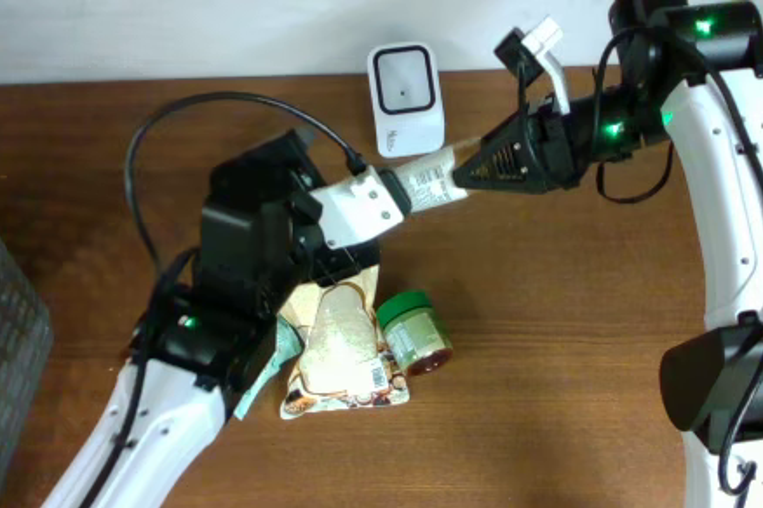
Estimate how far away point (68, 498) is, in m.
0.450
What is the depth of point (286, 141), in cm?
63.5
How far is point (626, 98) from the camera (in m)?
0.644
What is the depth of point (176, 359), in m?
0.510
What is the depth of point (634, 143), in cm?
65.5
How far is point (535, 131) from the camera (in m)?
0.653
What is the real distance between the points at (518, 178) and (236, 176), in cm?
26.3
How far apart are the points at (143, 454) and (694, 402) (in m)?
0.374
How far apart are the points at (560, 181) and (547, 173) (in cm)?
1.3
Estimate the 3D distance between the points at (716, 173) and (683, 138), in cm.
4.4
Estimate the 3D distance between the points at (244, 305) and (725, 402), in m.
0.341
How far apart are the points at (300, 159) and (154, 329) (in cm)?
19.2
